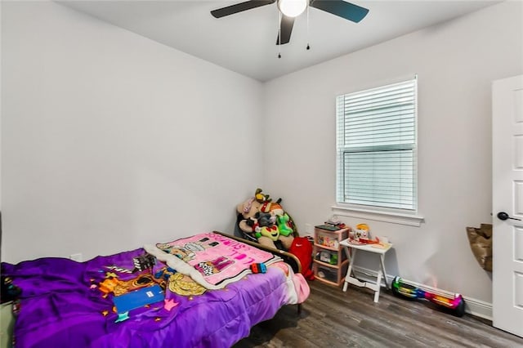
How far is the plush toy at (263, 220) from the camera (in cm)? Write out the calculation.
Opposite edges: (254, 218), (275, 218)
Real size ≈ 29.6 cm
Apparent size = 275 − 254 = 21 px
Focal length ≈ 250 px
Distance = focal length × real size / apparent size = 250 × 29.6 / 21 = 352.4 cm
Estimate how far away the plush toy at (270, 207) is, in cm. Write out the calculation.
Opposite edges: (260, 212), (284, 212)
Real size ≈ 35.6 cm
Apparent size = 284 − 260 = 24 px
Distance = focal length × real size / apparent size = 250 × 35.6 / 24 = 370.8 cm
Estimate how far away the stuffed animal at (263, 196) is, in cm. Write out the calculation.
Opposite edges: (254, 198), (271, 198)
Real size ≈ 25.1 cm
Apparent size = 271 − 254 = 17 px
Distance = focal length × real size / apparent size = 250 × 25.1 / 17 = 369.1 cm
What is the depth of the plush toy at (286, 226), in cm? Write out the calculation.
Opposite edges: (281, 214), (288, 236)
Real size ≈ 31.7 cm
Apparent size = √((288 − 281)² + (236 − 214)²) = 23 px
Distance = focal length × real size / apparent size = 250 × 31.7 / 23 = 344.6 cm
